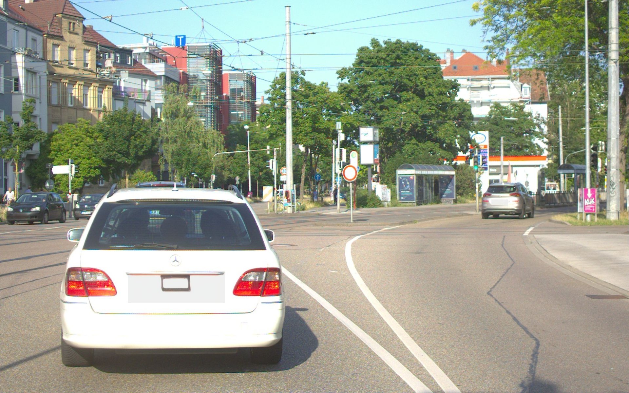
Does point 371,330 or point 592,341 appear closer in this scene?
point 592,341

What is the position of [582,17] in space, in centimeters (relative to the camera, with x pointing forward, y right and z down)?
(4463, 1073, -690)

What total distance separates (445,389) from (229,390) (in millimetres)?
1630

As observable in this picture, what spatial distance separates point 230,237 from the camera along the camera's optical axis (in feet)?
26.6

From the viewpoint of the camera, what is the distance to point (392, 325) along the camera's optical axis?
1231 centimetres

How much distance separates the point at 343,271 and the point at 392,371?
34.5 ft

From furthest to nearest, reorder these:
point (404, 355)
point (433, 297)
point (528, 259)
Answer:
point (528, 259), point (433, 297), point (404, 355)

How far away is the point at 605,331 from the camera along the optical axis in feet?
38.5

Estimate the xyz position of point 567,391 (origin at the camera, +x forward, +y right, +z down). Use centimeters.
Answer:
(842, 191, 149)

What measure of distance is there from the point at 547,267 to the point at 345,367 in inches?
461

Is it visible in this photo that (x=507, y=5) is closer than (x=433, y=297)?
No

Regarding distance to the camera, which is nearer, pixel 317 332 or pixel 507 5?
pixel 317 332

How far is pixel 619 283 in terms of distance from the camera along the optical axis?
677 inches

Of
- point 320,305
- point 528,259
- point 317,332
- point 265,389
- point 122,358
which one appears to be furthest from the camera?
point 528,259

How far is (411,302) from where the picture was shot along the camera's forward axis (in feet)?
48.3

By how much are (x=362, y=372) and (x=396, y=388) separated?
907 millimetres

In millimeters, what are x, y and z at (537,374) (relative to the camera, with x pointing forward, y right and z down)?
(9281, 1860, 1497)

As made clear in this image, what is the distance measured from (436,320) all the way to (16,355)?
494cm

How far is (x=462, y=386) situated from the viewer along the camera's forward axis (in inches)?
344

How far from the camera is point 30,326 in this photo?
39.1ft

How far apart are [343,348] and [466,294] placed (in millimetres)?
5454

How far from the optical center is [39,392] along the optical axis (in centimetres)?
830

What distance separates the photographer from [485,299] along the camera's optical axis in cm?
1517
